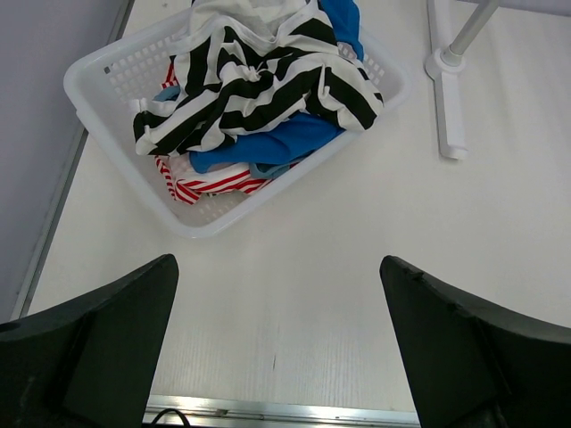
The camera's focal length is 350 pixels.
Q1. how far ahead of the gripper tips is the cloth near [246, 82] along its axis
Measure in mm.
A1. That'd be 233 millimetres.

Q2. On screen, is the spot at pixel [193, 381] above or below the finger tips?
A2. In the photo, the spot at pixel [193, 381] is below the finger tips.

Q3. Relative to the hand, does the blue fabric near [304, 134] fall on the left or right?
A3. right

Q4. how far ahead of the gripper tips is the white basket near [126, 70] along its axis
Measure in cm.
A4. I'd say 32.4 centimetres.

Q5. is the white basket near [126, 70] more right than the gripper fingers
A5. no

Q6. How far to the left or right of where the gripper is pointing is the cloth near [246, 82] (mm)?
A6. 38 millimetres to the left, roughly.

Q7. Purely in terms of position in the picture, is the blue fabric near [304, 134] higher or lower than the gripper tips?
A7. The blue fabric near [304, 134] is higher in the picture.

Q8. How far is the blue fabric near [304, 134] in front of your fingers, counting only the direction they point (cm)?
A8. Roughly 22.5 centimetres.

